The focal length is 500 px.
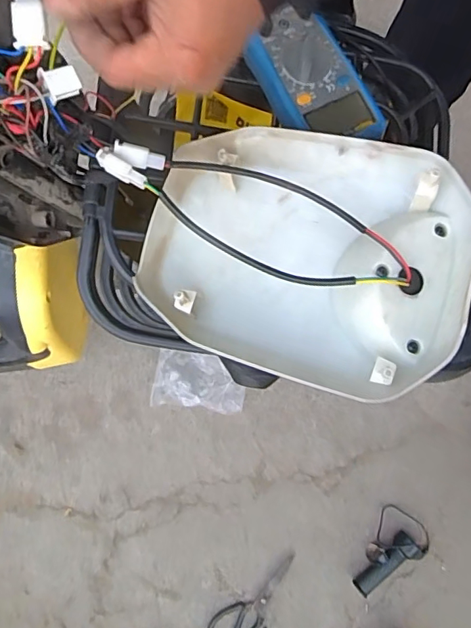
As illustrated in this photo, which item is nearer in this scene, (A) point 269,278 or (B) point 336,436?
(A) point 269,278

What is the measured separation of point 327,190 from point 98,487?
0.77 metres

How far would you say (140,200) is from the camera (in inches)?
18.63

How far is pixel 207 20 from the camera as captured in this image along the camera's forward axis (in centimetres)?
25.0

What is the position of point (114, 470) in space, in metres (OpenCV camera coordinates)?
(-0.229, 0.297, 0.946)

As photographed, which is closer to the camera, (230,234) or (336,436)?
(230,234)

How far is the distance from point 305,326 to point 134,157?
6.76 inches

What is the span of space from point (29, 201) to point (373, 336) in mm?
304

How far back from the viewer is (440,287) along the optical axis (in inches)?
13.70

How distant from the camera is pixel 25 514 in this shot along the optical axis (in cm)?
94.5

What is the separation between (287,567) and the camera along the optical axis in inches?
35.67

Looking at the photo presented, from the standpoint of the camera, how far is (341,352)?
1.181 ft

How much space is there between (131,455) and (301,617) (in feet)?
1.41

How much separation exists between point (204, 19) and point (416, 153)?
7.14 inches

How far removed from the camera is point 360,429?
0.96 meters

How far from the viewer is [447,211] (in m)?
0.36

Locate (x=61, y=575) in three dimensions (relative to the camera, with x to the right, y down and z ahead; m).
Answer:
(-0.322, 0.485, 0.921)

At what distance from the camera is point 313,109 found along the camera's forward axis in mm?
389

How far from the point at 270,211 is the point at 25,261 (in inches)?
12.70

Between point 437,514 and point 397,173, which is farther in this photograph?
point 437,514

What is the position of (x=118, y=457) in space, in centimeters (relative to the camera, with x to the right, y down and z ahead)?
(-22.3, 27.5, 95.2)
